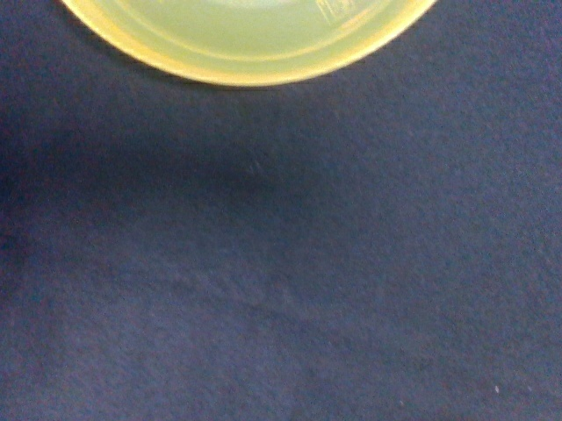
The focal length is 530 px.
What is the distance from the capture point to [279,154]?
22.0 cm

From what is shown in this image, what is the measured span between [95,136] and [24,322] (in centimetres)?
8.2

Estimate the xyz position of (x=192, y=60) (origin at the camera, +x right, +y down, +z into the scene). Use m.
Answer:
(-0.036, -0.061, 0.215)

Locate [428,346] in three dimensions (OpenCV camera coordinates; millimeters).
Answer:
(59, 55, 219)

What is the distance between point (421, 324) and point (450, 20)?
4.88 inches

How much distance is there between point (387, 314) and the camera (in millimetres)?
219

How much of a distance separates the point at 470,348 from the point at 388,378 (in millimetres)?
35

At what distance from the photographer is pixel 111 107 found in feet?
0.727

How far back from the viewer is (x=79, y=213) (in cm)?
22.2

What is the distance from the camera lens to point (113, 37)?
0.668ft

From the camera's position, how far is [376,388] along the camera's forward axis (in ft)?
0.718

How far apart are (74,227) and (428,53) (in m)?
0.162

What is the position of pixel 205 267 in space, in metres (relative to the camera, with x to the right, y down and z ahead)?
(-0.032, 0.023, 0.221)

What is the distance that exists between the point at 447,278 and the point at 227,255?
90mm

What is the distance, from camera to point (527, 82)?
21.7cm

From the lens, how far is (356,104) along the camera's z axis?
219 millimetres

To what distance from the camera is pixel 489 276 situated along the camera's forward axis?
21.8 centimetres

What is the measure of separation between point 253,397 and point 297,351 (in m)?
0.026
